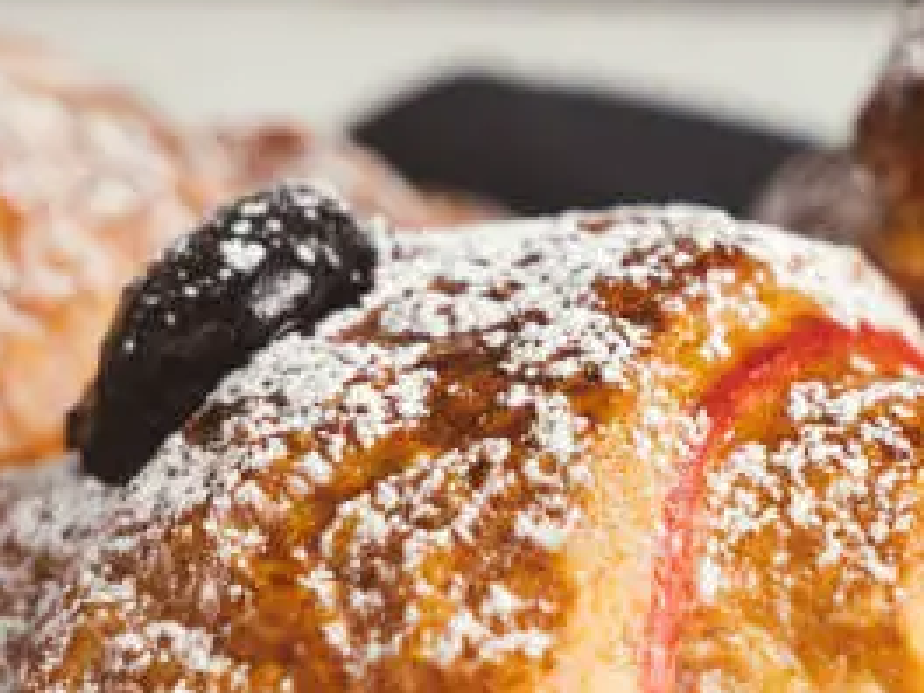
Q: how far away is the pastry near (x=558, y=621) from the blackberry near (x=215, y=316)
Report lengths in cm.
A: 5.8
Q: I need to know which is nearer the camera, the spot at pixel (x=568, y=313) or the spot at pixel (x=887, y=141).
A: spot at pixel (x=568, y=313)
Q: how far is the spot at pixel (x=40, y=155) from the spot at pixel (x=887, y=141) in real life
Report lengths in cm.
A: 9.5
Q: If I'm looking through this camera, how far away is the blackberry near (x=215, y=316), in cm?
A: 38.2
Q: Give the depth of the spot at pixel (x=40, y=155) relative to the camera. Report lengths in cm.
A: 46.4
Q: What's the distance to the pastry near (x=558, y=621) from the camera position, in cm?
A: 34.1
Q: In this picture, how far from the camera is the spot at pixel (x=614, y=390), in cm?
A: 35.4
